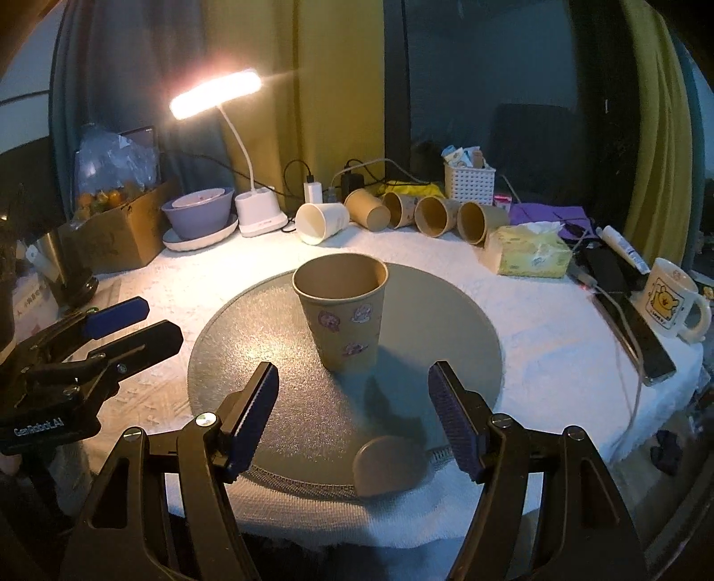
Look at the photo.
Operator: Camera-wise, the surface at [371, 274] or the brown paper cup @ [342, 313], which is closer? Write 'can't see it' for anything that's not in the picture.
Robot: The brown paper cup @ [342, 313].
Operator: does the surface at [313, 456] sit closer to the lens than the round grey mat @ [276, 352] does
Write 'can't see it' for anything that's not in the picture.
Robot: Yes.
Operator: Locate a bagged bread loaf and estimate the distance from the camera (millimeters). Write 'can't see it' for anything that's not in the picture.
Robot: can't see it
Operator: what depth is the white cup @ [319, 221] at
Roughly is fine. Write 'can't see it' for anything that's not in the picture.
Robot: 445 mm.
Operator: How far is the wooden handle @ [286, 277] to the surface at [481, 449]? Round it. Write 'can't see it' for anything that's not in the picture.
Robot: can't see it
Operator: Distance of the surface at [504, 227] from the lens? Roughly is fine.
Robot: 378 mm.
